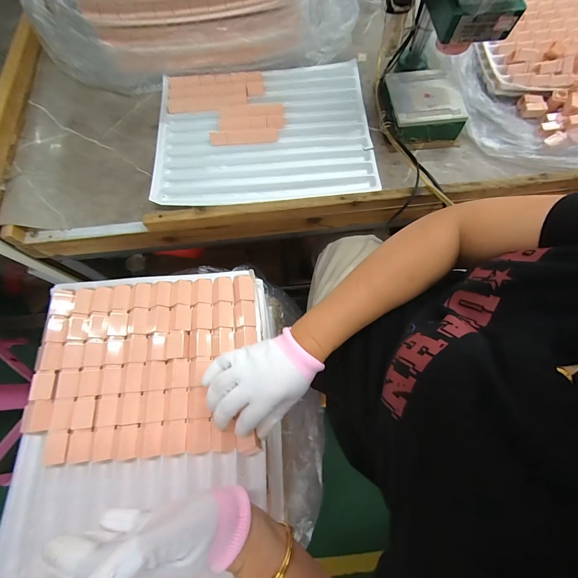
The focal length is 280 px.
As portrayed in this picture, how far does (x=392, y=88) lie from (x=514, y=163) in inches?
10.14

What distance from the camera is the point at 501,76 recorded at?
0.521 meters

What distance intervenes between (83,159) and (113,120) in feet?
0.344

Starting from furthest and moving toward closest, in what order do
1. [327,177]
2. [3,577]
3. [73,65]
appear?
1. [73,65]
2. [327,177]
3. [3,577]

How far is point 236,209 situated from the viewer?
1.513 feet

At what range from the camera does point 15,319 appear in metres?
1.025

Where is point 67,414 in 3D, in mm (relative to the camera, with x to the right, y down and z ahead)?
(-277, 157, 349)

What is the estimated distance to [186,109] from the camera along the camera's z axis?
1.773ft

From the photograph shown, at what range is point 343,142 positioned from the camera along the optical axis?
52.2 cm

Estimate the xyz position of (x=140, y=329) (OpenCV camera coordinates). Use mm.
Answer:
(-203, 56, 382)

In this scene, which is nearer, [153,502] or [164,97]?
[153,502]

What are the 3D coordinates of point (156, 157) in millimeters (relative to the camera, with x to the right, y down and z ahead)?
(-247, -244, 518)

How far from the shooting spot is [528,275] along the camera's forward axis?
0.693ft

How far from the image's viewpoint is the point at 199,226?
1.566 feet

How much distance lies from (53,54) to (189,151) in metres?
0.344

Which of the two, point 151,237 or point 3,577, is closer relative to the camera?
point 3,577

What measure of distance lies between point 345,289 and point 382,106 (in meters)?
0.404

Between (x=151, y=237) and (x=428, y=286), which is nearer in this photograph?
(x=428, y=286)

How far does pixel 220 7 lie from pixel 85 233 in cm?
44.8

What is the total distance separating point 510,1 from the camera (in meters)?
0.345

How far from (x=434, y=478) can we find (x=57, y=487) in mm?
422

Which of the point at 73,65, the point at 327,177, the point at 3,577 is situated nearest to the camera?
the point at 3,577

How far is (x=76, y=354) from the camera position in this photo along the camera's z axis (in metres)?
0.376
